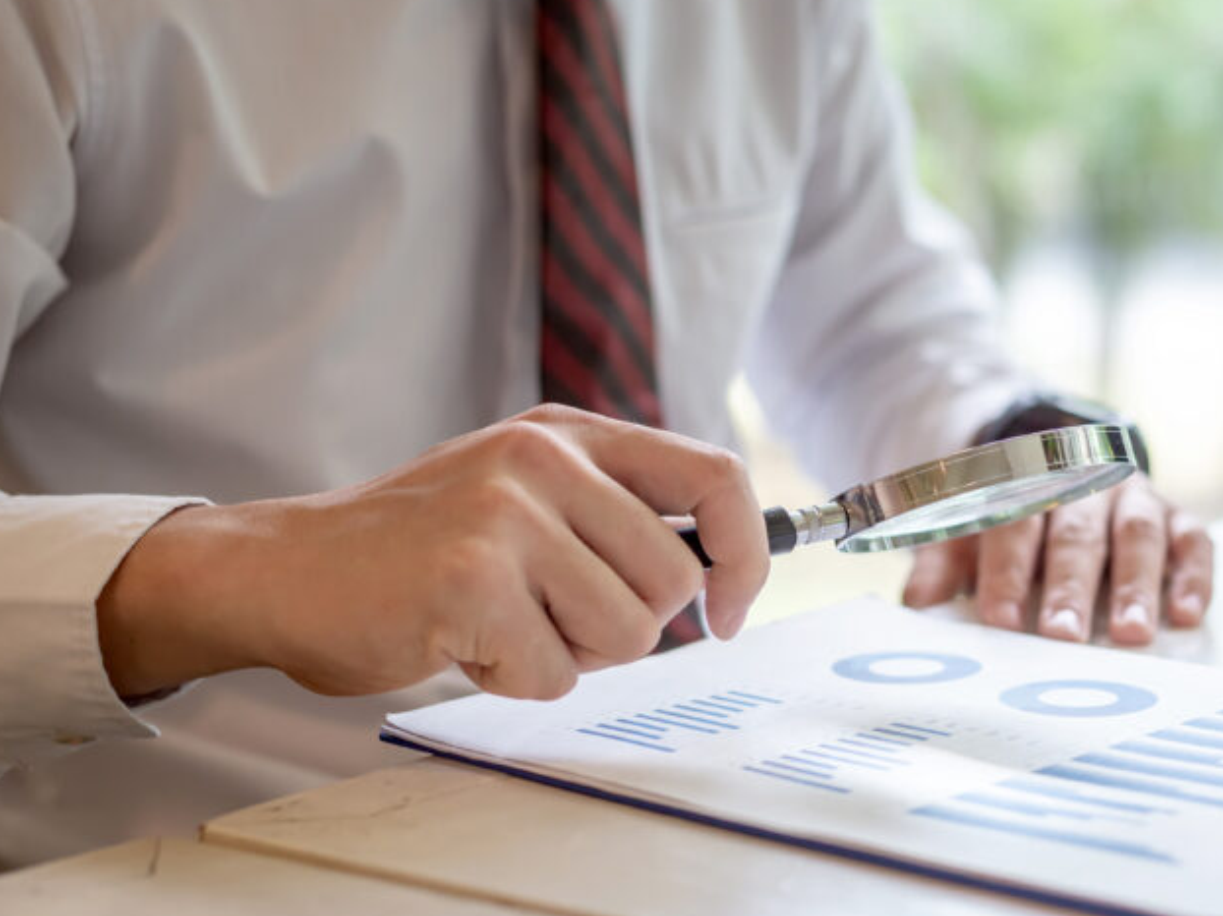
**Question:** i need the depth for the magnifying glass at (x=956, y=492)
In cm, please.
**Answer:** Maybe 85.2 cm.

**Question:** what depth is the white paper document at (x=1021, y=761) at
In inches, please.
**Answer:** Maybe 30.5 in.

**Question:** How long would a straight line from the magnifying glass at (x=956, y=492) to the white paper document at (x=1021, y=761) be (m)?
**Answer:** Just about 0.110 m.

